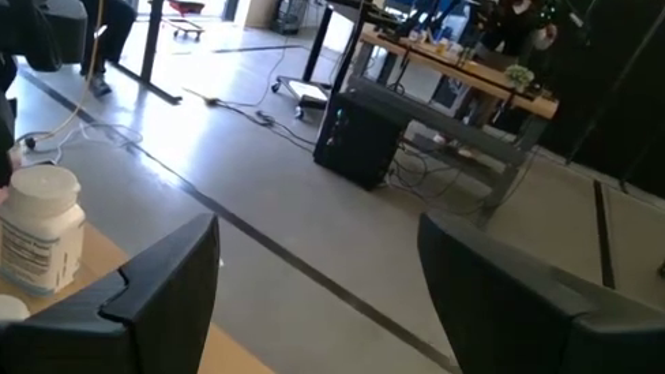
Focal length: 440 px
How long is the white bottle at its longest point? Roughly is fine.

about 0.09 m

